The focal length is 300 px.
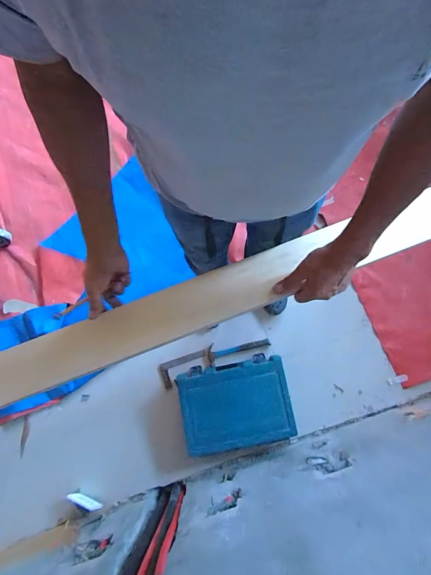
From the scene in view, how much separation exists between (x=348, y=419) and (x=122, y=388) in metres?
0.934

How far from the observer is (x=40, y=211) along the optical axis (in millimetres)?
1499

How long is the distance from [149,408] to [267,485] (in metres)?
0.586

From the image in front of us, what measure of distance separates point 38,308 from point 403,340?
1576mm

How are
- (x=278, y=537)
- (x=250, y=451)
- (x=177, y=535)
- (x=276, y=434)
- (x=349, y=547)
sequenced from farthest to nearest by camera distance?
1. (x=250, y=451)
2. (x=276, y=434)
3. (x=177, y=535)
4. (x=278, y=537)
5. (x=349, y=547)

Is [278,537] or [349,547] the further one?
[278,537]

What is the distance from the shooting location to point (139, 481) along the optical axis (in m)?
1.176

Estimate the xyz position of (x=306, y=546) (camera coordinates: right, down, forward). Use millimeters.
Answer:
(185, 524, 612)

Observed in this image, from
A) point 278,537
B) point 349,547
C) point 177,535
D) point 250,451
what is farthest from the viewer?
point 250,451

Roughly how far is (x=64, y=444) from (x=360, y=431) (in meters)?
1.154

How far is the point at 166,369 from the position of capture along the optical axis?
1.285 meters

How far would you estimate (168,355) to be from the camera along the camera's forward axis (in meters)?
1.316

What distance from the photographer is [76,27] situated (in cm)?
18.4

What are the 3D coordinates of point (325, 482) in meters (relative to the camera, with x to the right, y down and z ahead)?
(0.308, 0.545, 0.843)

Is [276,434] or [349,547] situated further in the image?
[276,434]

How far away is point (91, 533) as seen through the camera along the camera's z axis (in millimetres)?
1075

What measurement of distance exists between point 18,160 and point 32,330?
2.871ft

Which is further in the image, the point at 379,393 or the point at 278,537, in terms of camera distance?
the point at 379,393

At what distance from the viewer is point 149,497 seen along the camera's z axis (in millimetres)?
1146

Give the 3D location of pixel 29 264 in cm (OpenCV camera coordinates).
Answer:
(-85.6, -10.4, 138.8)

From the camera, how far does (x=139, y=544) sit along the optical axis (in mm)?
856

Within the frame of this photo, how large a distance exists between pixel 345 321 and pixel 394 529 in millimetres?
788

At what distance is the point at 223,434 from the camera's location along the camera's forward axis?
3.571 feet
